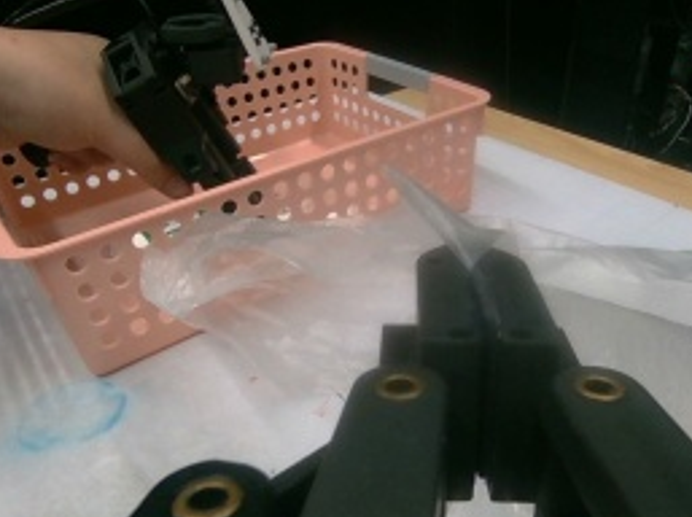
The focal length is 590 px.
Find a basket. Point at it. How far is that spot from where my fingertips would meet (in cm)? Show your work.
Where the fingertips would meet: at (465, 311), depth ≈ 11.2 cm
Basket: at (319, 130), depth ≈ 54.1 cm
Ahead = object depth − fingertip depth = 54.1 − 11.2 = 42.9 cm
Right of the fingertips ≈ -10.1 cm
Down from the fingertips ≈ -14.2 cm
Distance = √(ahead² + right² + down²) = √(42.9² + (-10.1)² + (-14.2)²) = 46.3 cm
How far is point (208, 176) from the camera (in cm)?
35.1
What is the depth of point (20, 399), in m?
0.29
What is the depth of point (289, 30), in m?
1.25
